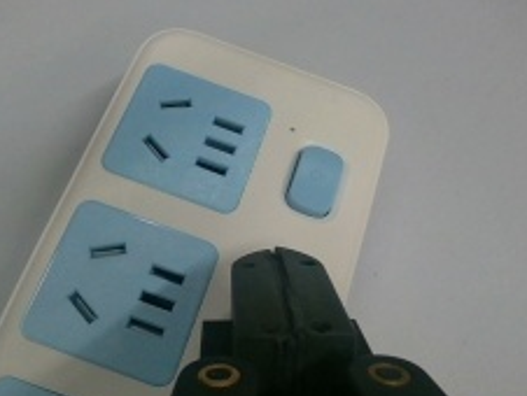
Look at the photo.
(1) Keeping the small blue switch where it is, which way must the power strip be moved to reach it, right or left?
A) right
B) left
Solution: A)
(2) Is the width of the small blue switch greater than 30 mm?
A) Yes
B) No
Solution: B)
